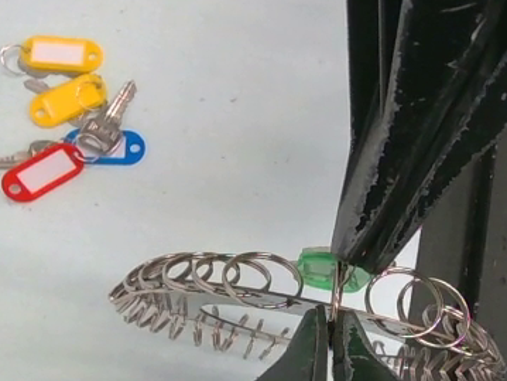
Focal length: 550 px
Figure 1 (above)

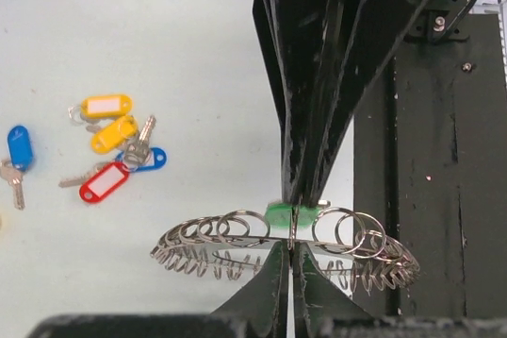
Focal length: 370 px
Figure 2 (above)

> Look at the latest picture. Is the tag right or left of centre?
Left
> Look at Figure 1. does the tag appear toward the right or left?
Left
